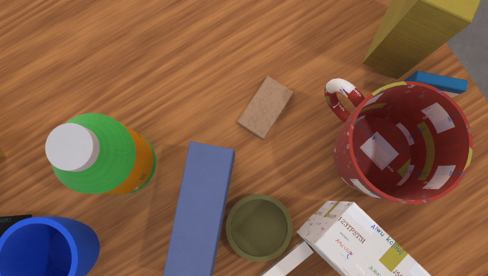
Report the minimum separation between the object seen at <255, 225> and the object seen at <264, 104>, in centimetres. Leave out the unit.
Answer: 5.0
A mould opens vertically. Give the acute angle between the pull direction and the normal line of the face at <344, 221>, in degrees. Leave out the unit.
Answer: 0
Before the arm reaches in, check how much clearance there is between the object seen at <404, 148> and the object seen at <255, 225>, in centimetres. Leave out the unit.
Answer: 5.6
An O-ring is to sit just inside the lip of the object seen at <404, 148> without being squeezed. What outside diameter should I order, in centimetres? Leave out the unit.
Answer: 8.2
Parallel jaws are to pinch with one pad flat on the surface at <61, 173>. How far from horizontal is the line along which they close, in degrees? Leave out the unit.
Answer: 31
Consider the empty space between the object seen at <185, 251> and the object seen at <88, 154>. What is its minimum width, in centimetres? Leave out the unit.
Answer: 3.3
